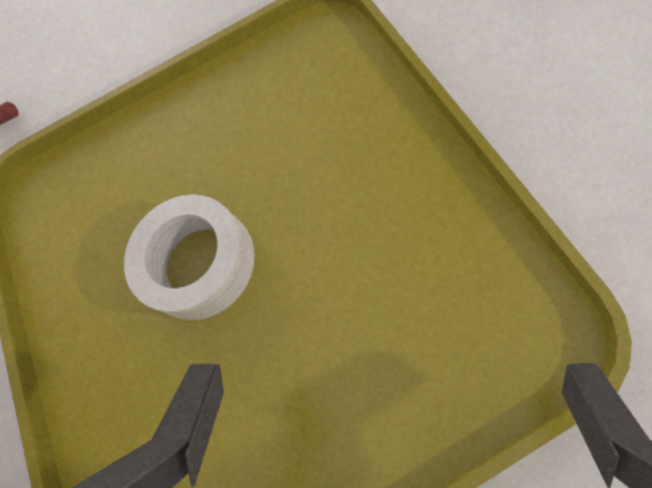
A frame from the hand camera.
**In the end effector frame, what up/down move lines me up with the roll of tape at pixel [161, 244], in cm? Just the number. Use signs: + is up.**
0.3

**Is the target, the roll of tape, left or right of where the fingers are?**
left

**what's the forward distance to the tray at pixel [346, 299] from the fingertips along the gripper's pointing direction
Report lengths in cm. Just the number.**
5.6

**how should the end effector move to reach point [95, 83], relative to itself
Report lengths in cm. Just the number. Use signs: + is right and up and forward.**
-15.8, 5.5, 16.8

